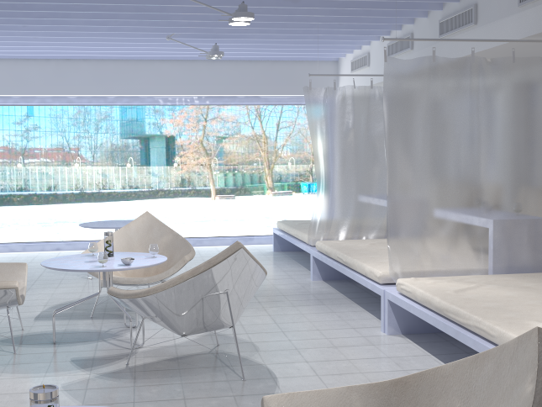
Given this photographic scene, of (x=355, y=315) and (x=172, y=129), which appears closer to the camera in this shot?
(x=355, y=315)

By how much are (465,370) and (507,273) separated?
3.19 m

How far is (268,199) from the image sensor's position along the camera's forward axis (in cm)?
1177

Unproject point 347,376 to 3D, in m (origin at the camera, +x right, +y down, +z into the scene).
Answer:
(0.42, 0.95, 4.10)

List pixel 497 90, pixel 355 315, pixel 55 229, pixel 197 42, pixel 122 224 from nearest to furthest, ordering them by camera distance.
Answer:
1. pixel 497 90
2. pixel 355 315
3. pixel 122 224
4. pixel 197 42
5. pixel 55 229

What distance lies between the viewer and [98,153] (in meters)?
11.3

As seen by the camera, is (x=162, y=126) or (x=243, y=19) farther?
(x=162, y=126)

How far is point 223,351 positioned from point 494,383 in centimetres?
278

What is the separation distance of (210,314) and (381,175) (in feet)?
11.6

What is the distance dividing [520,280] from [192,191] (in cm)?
740

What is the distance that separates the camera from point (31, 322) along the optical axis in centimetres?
549

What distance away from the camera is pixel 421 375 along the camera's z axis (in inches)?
90.3

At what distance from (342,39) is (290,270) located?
2.58 metres

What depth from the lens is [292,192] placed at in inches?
466

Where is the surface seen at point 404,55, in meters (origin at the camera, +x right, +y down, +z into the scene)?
(1.34, -1.48, 7.50)

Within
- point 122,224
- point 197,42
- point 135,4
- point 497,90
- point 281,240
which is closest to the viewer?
point 497,90

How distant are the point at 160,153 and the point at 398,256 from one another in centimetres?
701

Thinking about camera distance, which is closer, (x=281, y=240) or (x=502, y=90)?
(x=502, y=90)

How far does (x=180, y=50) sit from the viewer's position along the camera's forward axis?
29.3 ft

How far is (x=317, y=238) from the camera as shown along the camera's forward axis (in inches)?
285

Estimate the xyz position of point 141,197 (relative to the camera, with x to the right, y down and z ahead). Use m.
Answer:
(-1.99, -0.10, 11.44)

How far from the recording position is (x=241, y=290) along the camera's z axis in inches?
166

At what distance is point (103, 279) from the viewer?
4925 mm
